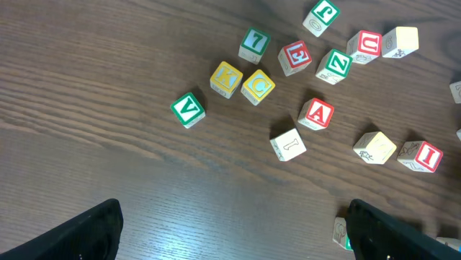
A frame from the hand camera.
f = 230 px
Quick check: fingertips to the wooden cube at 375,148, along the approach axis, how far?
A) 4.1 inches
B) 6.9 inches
B)

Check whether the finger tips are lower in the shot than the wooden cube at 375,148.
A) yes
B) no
A)

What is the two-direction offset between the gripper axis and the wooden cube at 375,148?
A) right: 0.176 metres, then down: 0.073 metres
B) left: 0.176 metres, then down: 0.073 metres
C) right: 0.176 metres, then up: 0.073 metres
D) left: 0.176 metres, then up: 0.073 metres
A)

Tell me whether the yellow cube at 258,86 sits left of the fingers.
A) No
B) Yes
A)

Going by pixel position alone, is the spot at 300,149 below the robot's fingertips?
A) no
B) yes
A)

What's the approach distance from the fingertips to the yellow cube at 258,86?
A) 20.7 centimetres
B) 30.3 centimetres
A)

